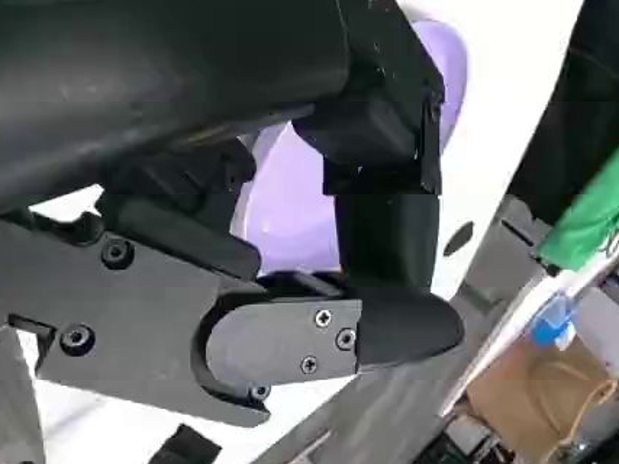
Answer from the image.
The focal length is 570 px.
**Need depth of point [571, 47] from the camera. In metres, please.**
I'd estimate 0.727 m.

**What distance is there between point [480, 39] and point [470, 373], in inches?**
37.1 in or so.

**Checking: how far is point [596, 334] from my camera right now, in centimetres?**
550.7 cm from the camera.

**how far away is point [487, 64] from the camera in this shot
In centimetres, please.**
Depth: 45.2 cm.

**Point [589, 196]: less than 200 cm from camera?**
Yes.

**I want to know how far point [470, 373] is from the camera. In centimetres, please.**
Point [470, 373] sits about 121.2 cm away.

